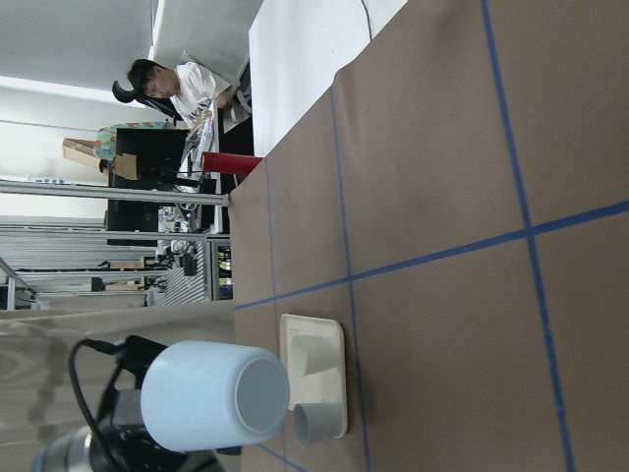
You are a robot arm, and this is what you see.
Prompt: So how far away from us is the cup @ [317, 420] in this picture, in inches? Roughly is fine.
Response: 32

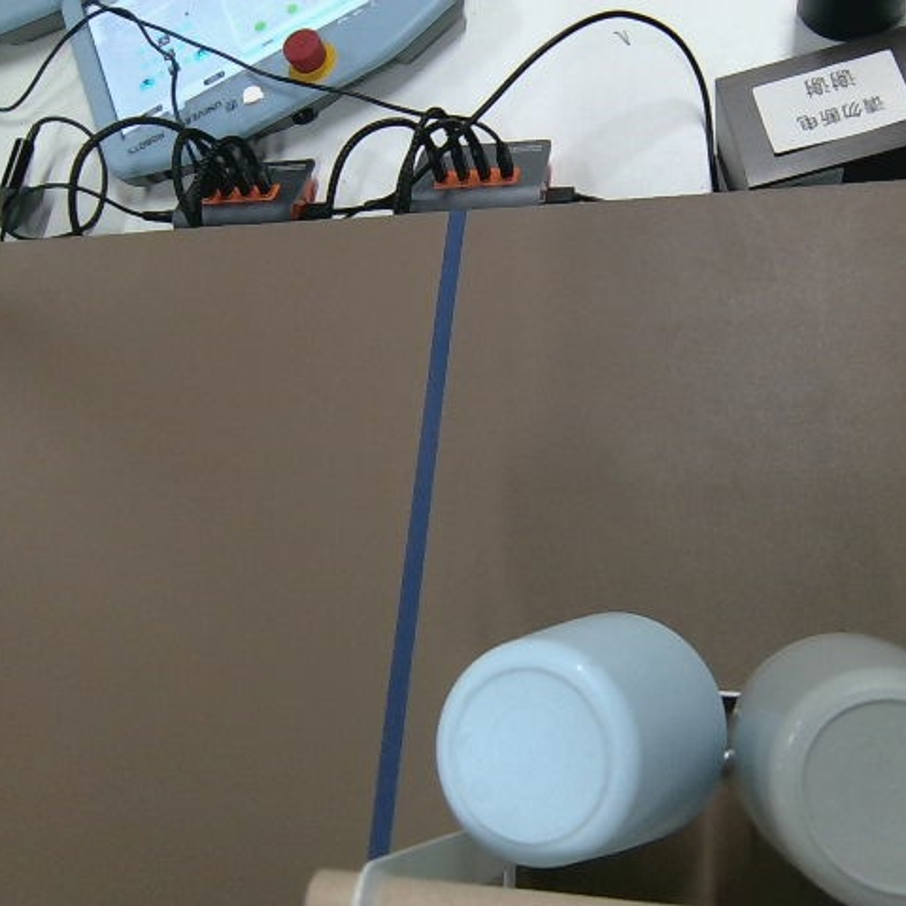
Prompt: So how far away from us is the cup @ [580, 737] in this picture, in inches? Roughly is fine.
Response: 9

